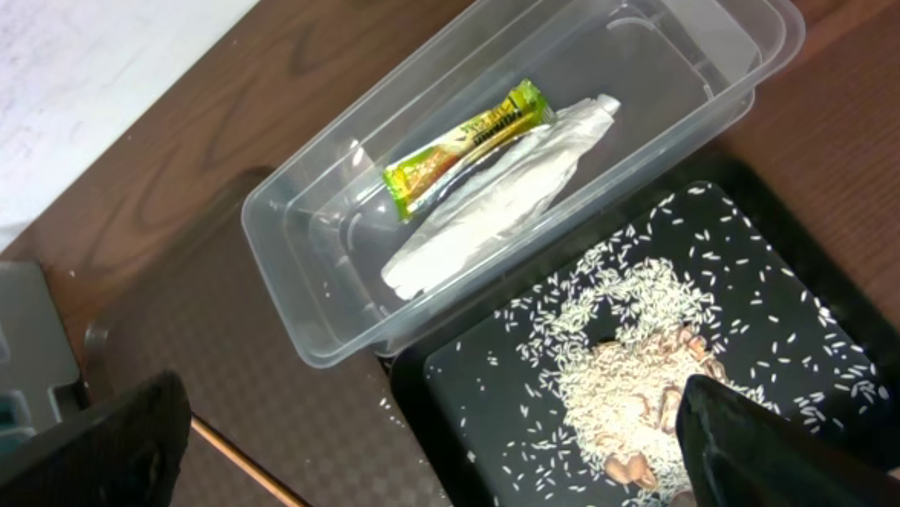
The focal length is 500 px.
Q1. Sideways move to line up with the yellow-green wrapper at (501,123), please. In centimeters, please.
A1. 5.1 centimeters to the right, approximately.

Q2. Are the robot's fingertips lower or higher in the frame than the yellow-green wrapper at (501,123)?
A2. The robot's fingertips are lower in the frame.

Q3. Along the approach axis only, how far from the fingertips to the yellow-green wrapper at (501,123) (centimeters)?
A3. 28.6 centimeters or so.

